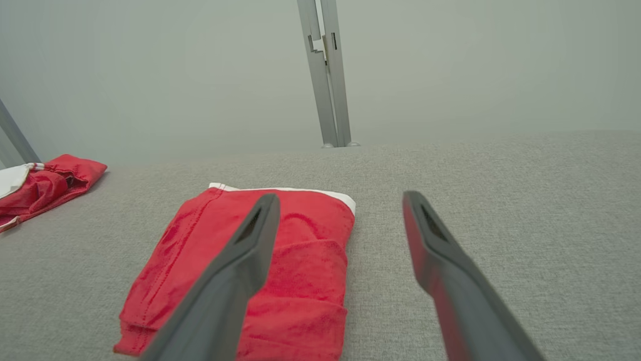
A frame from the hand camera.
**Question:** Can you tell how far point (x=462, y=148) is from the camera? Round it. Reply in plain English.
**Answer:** In camera coordinates, point (x=462, y=148) has a depth of 16 inches.

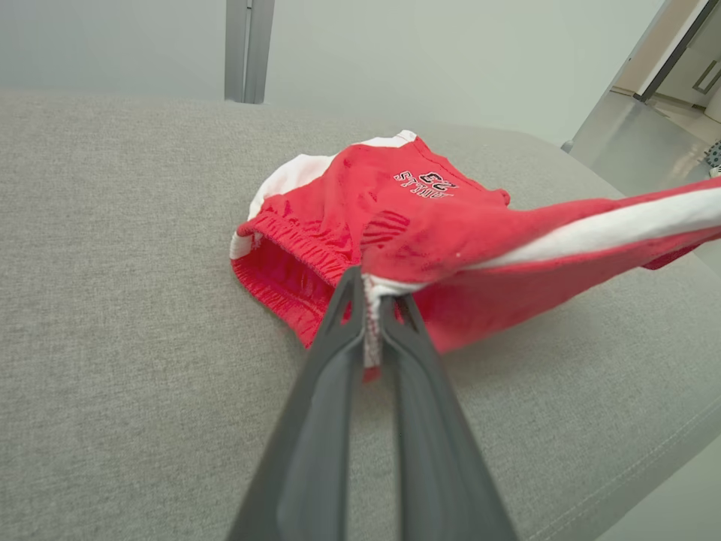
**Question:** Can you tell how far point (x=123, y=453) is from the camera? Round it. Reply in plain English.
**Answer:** In camera coordinates, point (x=123, y=453) has a depth of 6 inches.

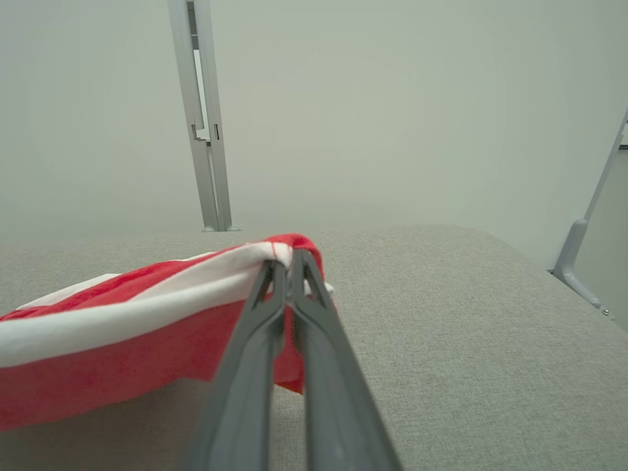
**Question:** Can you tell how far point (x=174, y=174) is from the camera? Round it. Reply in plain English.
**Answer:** In camera coordinates, point (x=174, y=174) has a depth of 30 inches.

